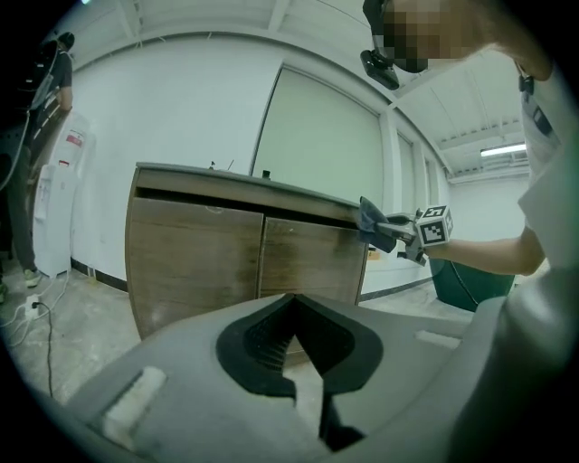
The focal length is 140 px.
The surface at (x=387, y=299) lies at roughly 125.9 cm from the camera.
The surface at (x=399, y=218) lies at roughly 33.9 cm from the camera.
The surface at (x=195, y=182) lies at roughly 28.5 cm from the camera.
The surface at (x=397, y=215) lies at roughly 34.5 cm from the camera.
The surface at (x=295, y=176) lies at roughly 110.3 cm from the camera.
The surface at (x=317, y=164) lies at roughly 116.5 cm from the camera.
